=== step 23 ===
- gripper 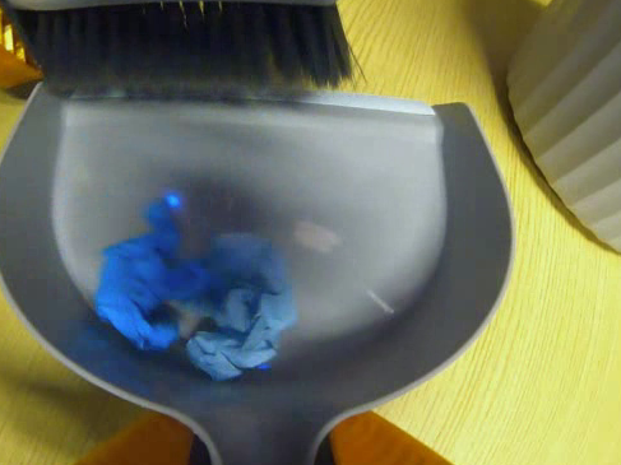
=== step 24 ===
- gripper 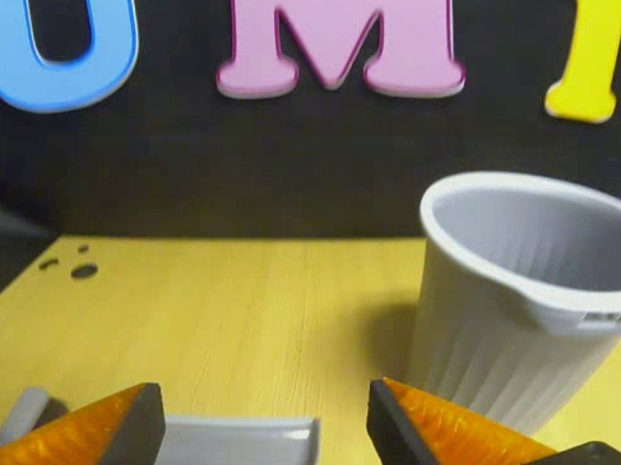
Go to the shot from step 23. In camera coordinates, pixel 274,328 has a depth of 5.8 inches.
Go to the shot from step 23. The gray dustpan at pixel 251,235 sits 6.4 inches from the camera.
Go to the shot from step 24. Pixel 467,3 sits 17.1 inches from the camera.
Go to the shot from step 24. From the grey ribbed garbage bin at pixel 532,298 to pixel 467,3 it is 17.8 inches.
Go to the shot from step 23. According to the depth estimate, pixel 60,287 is 5.3 inches from the camera.
